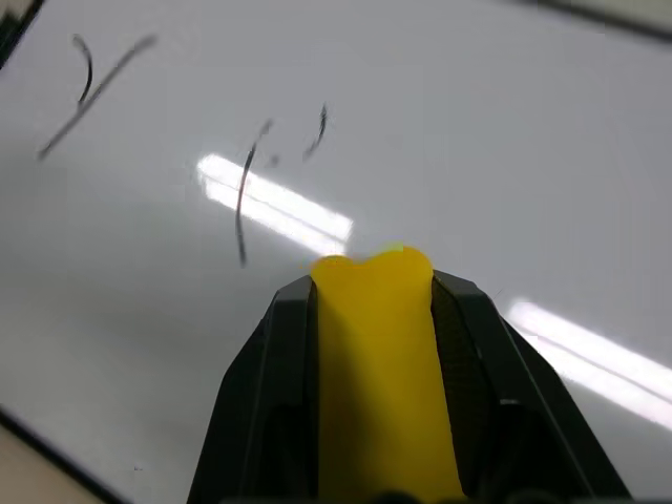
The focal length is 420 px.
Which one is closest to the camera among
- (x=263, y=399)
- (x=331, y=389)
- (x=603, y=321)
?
(x=263, y=399)

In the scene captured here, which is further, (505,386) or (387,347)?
(387,347)

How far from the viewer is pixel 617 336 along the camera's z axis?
0.410ft

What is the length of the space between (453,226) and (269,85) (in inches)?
3.30

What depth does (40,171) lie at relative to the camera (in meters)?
0.159

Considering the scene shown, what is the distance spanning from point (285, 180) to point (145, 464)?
10.8 cm

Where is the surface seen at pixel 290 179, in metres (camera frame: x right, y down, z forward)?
(-0.014, -0.026, 0.146)

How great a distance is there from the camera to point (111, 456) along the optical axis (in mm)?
141

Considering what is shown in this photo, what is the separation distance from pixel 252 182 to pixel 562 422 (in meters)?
0.118

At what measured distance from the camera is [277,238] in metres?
0.143

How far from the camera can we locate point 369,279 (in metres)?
0.096

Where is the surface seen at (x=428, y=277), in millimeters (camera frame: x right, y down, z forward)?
(23, 6, 96)

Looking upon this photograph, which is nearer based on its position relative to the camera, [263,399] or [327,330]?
[263,399]

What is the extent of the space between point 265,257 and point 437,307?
0.071 m

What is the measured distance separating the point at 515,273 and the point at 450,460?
7.1 cm

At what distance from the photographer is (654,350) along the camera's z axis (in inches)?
4.85

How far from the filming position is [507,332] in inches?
2.79

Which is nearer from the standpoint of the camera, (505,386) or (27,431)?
(505,386)

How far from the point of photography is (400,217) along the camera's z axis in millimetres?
139

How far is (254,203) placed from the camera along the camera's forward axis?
146 millimetres

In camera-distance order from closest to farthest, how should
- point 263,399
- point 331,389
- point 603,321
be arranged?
1. point 263,399
2. point 331,389
3. point 603,321

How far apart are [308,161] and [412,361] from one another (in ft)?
0.276

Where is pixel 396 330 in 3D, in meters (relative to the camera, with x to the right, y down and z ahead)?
(0.014, 0.017, 0.091)
